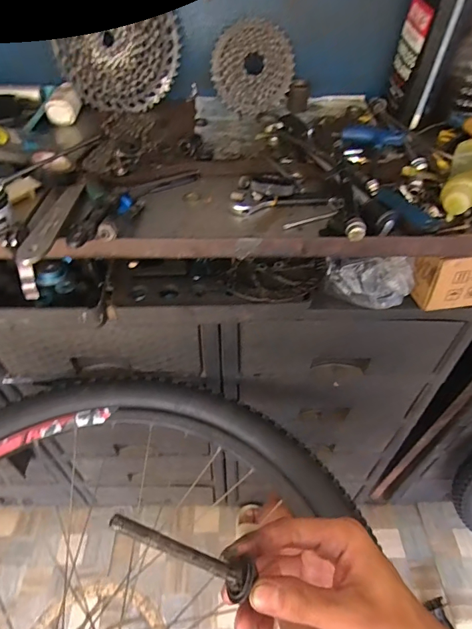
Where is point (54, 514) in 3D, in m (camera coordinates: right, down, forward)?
(-0.485, 0.535, 1.076)

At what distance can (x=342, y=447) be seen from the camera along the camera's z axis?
33.46 inches

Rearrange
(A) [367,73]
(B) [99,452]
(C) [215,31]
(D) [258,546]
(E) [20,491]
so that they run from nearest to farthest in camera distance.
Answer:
(D) [258,546], (C) [215,31], (A) [367,73], (B) [99,452], (E) [20,491]

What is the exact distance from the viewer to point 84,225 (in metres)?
0.411

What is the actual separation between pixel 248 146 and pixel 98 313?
0.325 meters

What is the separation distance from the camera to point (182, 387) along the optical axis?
616mm

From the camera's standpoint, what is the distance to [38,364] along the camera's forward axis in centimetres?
62.5

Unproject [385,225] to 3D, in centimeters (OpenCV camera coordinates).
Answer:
(16.4, -9.8, 44.2)

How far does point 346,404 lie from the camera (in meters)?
0.729

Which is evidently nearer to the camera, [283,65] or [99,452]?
[283,65]

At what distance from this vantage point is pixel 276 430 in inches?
22.54

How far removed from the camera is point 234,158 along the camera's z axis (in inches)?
22.01

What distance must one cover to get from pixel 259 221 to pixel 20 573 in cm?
107.6

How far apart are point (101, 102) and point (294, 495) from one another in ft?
2.195

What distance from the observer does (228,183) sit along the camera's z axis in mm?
518

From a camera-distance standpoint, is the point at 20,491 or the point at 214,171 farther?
the point at 20,491

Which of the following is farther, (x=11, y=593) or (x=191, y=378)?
(x=11, y=593)

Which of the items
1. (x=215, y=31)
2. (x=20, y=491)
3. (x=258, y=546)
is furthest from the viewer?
(x=20, y=491)

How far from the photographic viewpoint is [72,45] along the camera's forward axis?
2.006ft

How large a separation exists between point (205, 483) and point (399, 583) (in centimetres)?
76.1

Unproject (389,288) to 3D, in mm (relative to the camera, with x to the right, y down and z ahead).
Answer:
(196, -33, 513)

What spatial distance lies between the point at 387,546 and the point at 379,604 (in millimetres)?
944

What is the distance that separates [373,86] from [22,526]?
1300 millimetres
